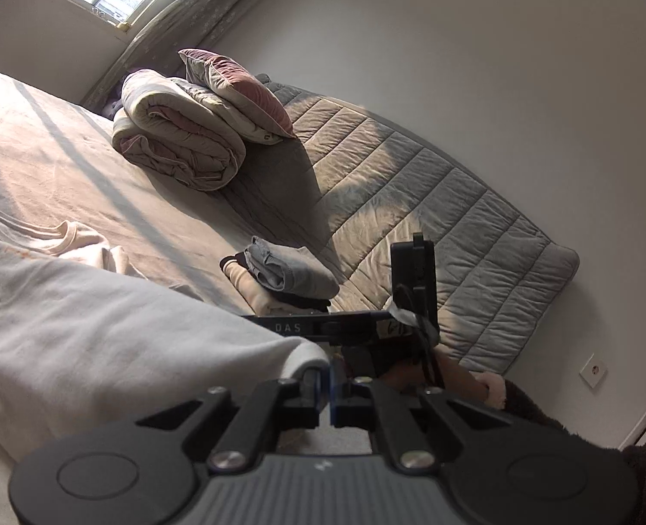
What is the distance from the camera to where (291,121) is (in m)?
1.341

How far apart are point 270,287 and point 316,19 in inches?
74.95

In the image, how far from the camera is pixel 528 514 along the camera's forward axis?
1.40 inches

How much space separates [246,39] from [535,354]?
246.8 cm

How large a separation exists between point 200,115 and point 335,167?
0.526m

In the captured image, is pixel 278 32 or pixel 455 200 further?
pixel 278 32

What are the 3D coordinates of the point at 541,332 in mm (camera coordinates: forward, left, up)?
(806, -668, -199)

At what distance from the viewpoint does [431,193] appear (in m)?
1.013

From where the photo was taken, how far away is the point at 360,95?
1297mm

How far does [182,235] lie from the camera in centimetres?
64.9

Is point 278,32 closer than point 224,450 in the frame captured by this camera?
No

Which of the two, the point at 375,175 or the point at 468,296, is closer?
the point at 468,296

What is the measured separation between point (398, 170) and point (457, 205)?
0.794 feet

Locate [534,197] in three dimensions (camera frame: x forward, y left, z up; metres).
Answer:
(0.894, -0.700, 0.231)

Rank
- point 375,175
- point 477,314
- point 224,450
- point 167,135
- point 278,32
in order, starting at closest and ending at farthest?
point 224,450
point 477,314
point 167,135
point 375,175
point 278,32

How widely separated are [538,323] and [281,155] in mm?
1107

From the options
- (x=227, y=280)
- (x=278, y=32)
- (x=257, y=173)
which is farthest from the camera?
(x=278, y=32)

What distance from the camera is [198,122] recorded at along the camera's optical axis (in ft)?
3.225

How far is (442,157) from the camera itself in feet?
3.434

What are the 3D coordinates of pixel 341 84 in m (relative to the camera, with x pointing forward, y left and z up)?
(1.366, -0.089, 0.850)

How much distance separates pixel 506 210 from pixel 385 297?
49.1cm

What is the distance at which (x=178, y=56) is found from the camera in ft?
6.201

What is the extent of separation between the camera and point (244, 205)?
118.5 centimetres
